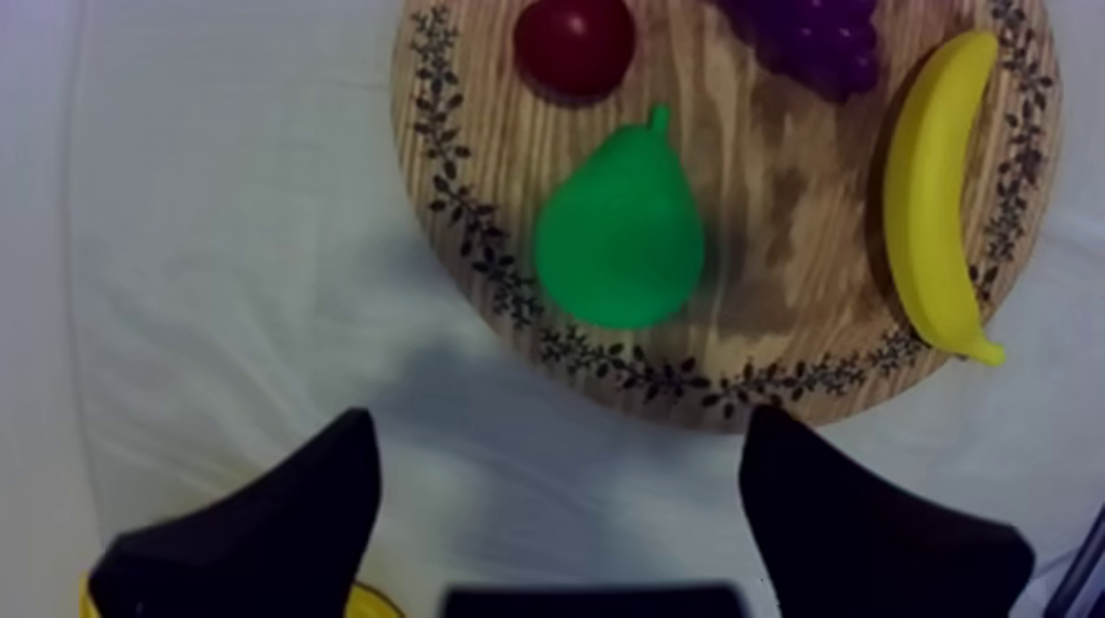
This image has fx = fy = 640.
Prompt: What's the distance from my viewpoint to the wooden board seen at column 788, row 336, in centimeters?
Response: 28.9 cm

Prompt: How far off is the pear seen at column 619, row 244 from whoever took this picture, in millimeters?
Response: 238 mm

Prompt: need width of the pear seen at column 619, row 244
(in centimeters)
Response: 6.5 cm

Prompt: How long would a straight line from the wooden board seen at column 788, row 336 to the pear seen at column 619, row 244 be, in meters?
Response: 0.107 m

